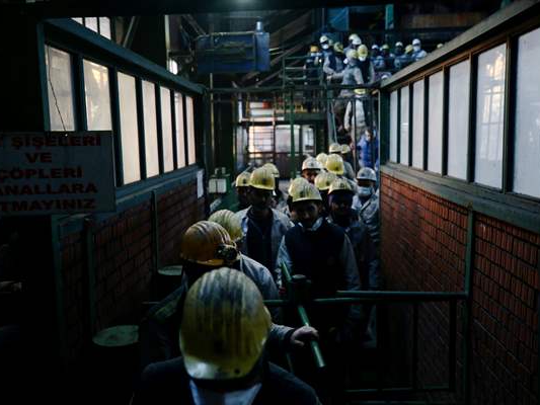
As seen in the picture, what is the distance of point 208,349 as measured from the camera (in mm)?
1805

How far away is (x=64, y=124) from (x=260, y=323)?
126 inches

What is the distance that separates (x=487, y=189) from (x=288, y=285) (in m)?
1.90

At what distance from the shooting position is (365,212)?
9.32 m

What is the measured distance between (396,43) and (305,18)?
745 centimetres

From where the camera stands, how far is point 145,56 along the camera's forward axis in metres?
11.7

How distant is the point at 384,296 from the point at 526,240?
3.35 feet

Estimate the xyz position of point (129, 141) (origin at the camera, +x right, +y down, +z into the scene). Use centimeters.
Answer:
(-167, -72, 625)

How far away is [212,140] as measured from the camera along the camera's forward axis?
17.8 m

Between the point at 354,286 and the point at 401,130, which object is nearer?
the point at 354,286

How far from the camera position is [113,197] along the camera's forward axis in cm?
364

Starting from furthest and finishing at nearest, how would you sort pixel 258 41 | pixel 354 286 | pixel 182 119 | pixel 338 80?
pixel 338 80
pixel 258 41
pixel 182 119
pixel 354 286

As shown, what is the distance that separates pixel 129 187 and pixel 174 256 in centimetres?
242

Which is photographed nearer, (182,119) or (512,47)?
(512,47)

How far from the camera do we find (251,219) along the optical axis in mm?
6028

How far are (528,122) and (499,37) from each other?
0.82 m

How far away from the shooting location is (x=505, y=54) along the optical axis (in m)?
4.07

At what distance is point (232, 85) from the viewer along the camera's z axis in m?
23.8

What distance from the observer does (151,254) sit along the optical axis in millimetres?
6812

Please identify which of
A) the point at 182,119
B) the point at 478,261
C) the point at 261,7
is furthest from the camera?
the point at 182,119

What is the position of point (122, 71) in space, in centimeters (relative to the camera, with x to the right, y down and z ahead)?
(-168, -149, 600)

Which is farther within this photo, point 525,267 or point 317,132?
point 317,132

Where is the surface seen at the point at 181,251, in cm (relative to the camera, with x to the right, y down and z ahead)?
(-57, 32, 340)
